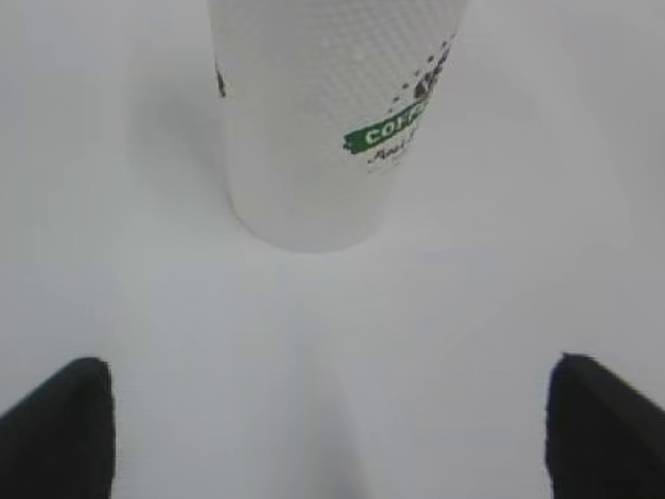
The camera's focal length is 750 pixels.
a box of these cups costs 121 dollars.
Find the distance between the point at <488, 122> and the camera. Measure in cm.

About 31.7 cm.

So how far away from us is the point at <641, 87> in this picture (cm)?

That's 34.7 cm.

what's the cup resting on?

the cup is on a plain white surface.

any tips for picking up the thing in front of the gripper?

grip it gently around the side and keep it upright so it doesn't get crushed or spill.

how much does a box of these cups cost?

a box of them costs 121 dollars.

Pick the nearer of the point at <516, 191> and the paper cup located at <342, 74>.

The paper cup located at <342, 74>, I think.

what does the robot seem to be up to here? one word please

grasping

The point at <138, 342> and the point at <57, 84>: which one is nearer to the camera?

The point at <138, 342> is closest.

